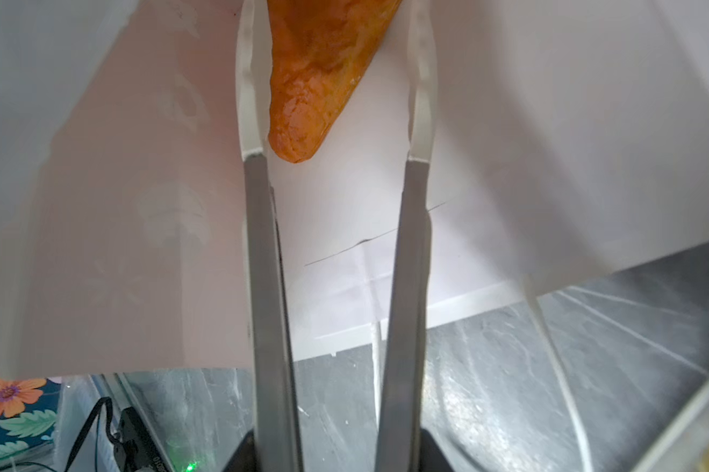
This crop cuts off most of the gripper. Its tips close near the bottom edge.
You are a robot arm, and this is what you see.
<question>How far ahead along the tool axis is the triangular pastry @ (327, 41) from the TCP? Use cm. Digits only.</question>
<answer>14.5</answer>
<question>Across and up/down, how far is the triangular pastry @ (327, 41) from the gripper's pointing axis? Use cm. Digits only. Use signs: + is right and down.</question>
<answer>(-0.2, -9.0)</answer>
